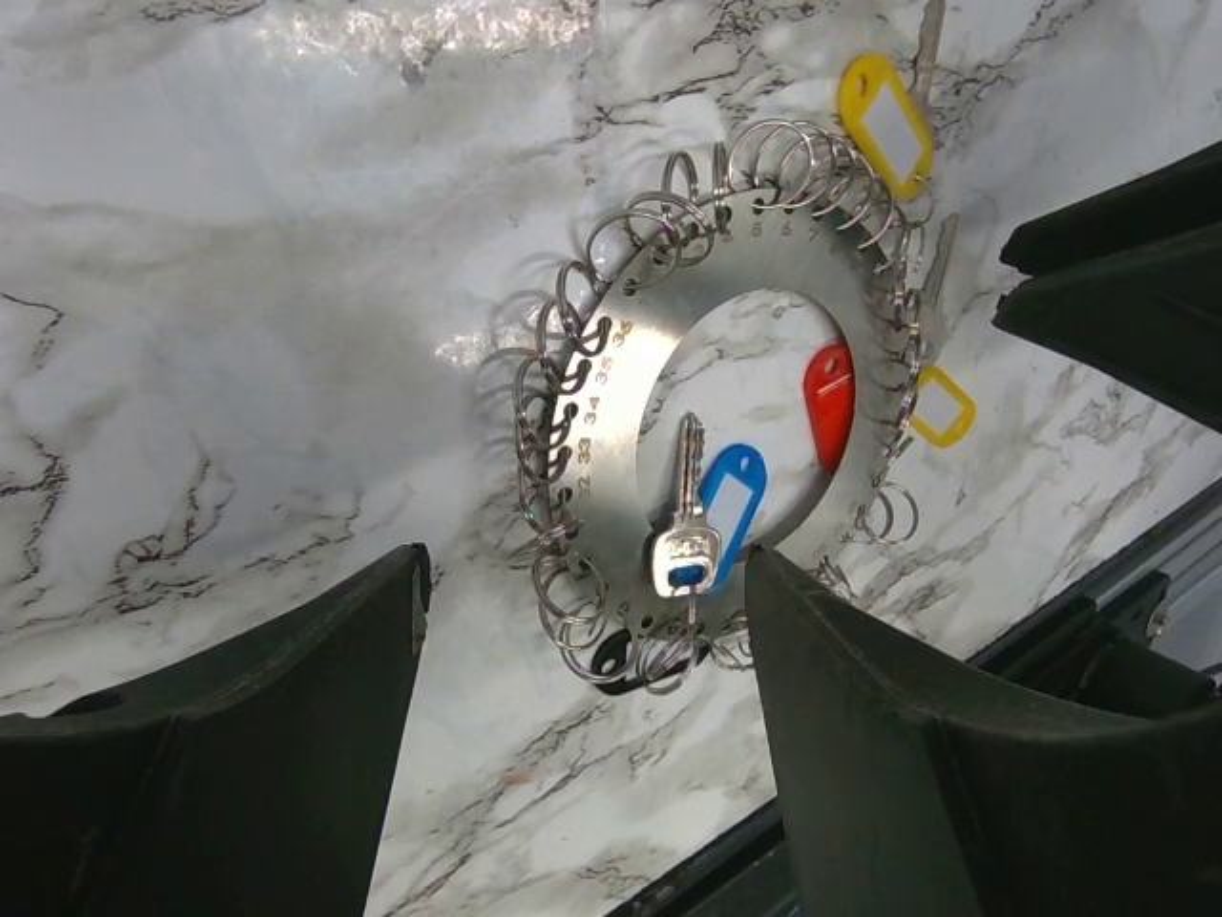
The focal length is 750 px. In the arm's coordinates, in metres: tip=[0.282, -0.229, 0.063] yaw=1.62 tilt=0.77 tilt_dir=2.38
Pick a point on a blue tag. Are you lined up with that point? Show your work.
Blue tag: pixel (736, 482)
Going straight down, the gripper lands at: (480, 486)
Error right in the image ≈ 0.084 m
Error up in the image ≈ -0.017 m
Image right, in the arm's axes = (cos(yaw), sin(yaw)) = (cos(1.62), sin(1.62)) = (-0.049, 0.999)
Image up, in the arm's axes = (-sin(yaw), cos(yaw)) = (-0.999, -0.049)
Move = error right · image right + error up · image up = 0.084 · (-0.049, 0.999) + (-0.017) · (-0.999, -0.049) = (0.013, 0.085) m
Goal = tip + move = (0.282, -0.229) + (0.013, 0.085) = (0.295, -0.144) m
Distance to move = √(0.013² + 0.085²) = 0.086 m
Lined up (within 0.02 m)? 0.086 ≥ 0.02, so no
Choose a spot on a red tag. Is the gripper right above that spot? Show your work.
Red tag: pixel (829, 386)
Going straight down, the gripper lands at: (480, 486)
Error right in the image ≈ 0.124 m
Error up in the image ≈ 0.007 m
Image right, in the arm's axes = (cos(yaw), sin(yaw)) = (cos(1.62), sin(1.62)) = (-0.049, 0.999)
Image up, in the arm's axes = (-sin(yaw), cos(yaw)) = (-0.999, -0.049)
Move = error right · image right + error up · image up = 0.124 · (-0.049, 0.999) + 0.007 · (-0.999, -0.049) = (-0.013, 0.124) m
Goal = tip + move = (0.282, -0.229) + (-0.013, 0.124) = (0.269, -0.105) m
Distance to move = √((-0.013)² + 0.124²) = 0.125 m
Lined up (within 0.02 m)? 0.125 ≥ 0.02, so no
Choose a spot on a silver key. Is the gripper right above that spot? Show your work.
Silver key: pixel (684, 554)
Going straight down, the gripper lands at: (480, 486)
Error right in the image ≈ 0.060 m
Error up in the image ≈ -0.033 m
Image right, in the arm's axes = (cos(yaw), sin(yaw)) = (cos(1.62), sin(1.62)) = (-0.049, 0.999)
Image up, in the arm's axes = (-sin(yaw), cos(yaw)) = (-0.999, -0.049)
Move = error right · image right + error up · image up = 0.060 · (-0.049, 0.999) + (-0.033) · (-0.999, -0.049) = (0.030, 0.062) m
Goal = tip + move = (0.282, -0.229) + (0.030, 0.062) = (0.312, -0.167) m
Distance to move = √(0.030² + 0.062²) = 0.069 m
Lined up (within 0.02 m)? 0.069 ≥ 0.02, so no
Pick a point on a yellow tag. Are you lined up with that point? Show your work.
Yellow tag: pixel (881, 115)
Going straight down, the gripper lands at: (480, 486)
Error right in the image ≈ 0.133 m
Error up in the image ≈ 0.089 m
Image right, in the arm's axes = (cos(yaw), sin(yaw)) = (cos(1.62), sin(1.62)) = (-0.049, 0.999)
Image up, in the arm's axes = (-sin(yaw), cos(yaw)) = (-0.999, -0.049)
Move = error right · image right + error up · image up = 0.133 · (-0.049, 0.999) + 0.089 · (-0.999, -0.049) = (-0.095, 0.129) m
Goal = tip + move = (0.282, -0.229) + (-0.095, 0.129) = (0.187, -0.100) m
Distance to move = √((-0.095)² + 0.129²) = 0.160 m
Lined up (within 0.02 m)? 0.160 ≥ 0.02, so no
